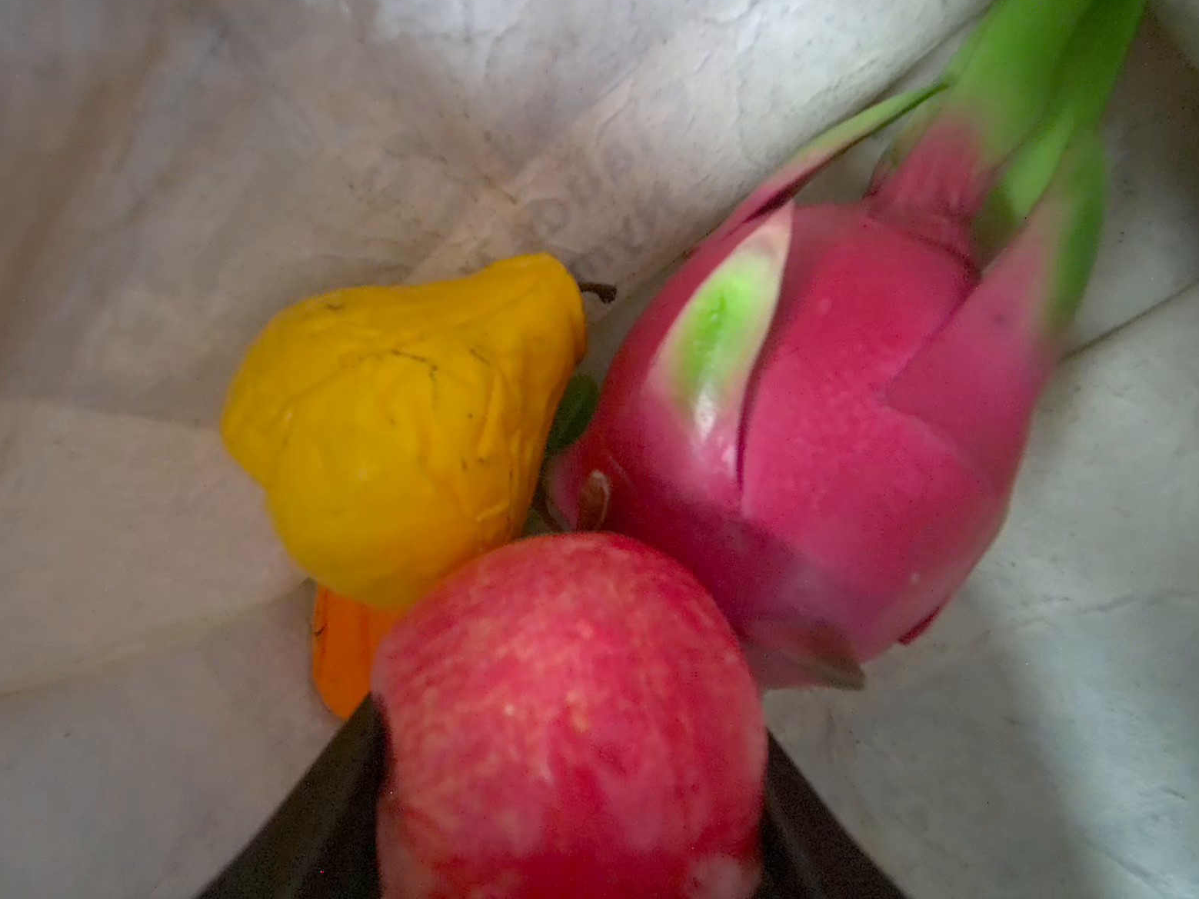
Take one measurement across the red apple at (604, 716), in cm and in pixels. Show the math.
True size: about 5.2 cm
Edge pixels: (384, 716), (762, 716)
Size in the image = 762 - 384 = 378 px
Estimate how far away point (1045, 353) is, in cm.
8.0
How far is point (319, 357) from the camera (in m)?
0.081
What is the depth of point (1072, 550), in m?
0.129
